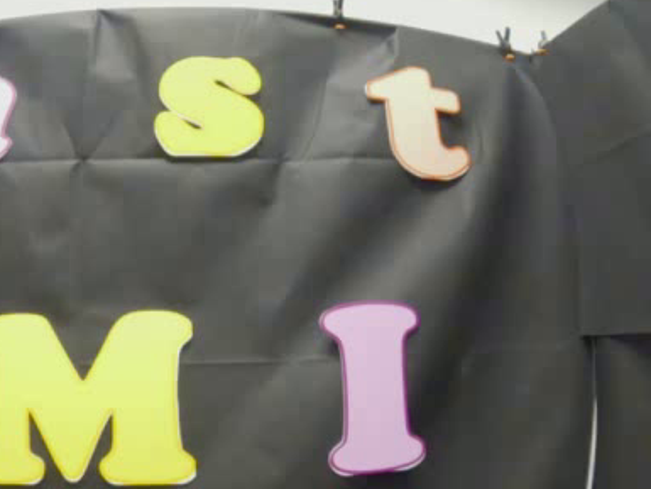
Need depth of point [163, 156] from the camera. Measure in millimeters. 879 mm
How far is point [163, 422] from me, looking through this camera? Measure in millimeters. 727 mm
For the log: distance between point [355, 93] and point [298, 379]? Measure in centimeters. 61 cm
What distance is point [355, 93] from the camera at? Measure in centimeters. 102 cm
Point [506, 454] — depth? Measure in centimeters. 83 cm
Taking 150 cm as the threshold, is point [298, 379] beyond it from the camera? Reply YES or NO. NO
